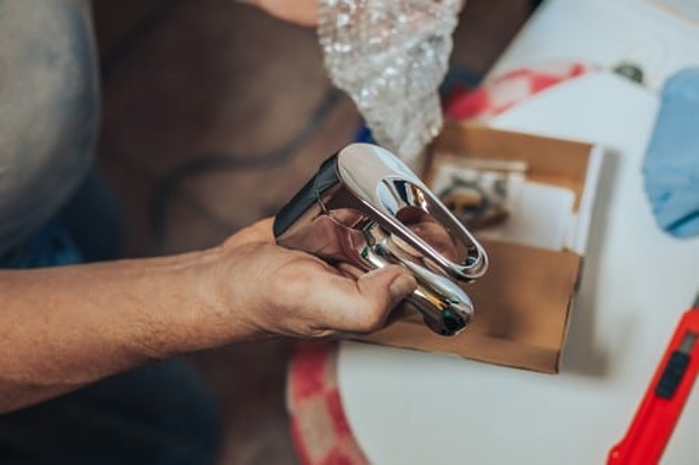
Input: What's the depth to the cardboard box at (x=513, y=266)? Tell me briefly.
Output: Looks like 121 cm.
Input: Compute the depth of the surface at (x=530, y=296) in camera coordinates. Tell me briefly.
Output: Estimated at 119 cm.
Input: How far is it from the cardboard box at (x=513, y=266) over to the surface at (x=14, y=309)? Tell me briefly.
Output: Around 43 cm.
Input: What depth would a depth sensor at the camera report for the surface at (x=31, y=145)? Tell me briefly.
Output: 123 cm.
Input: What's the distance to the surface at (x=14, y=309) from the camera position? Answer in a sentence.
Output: That's 112 cm.
